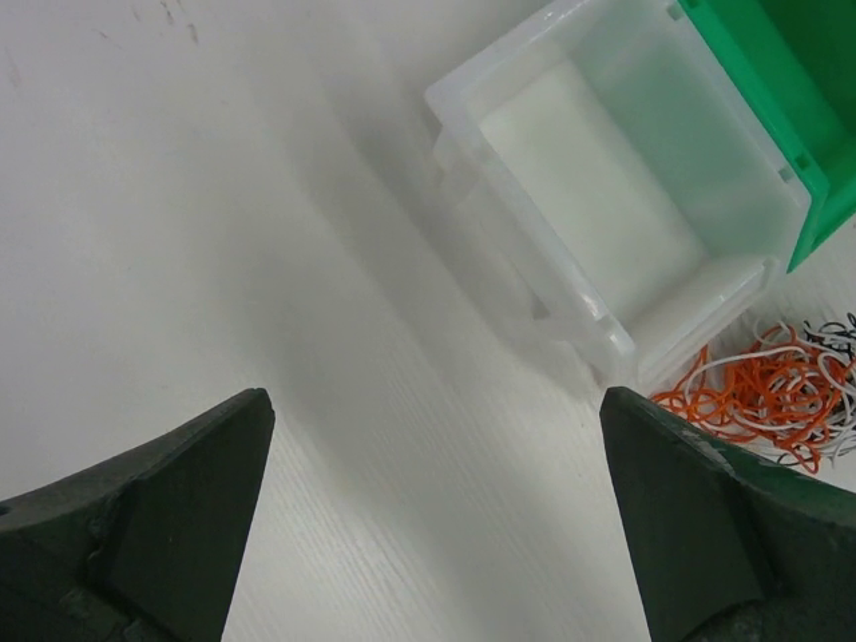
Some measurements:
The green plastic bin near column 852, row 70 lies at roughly 31.9 cm from the camera.
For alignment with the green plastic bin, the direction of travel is right.
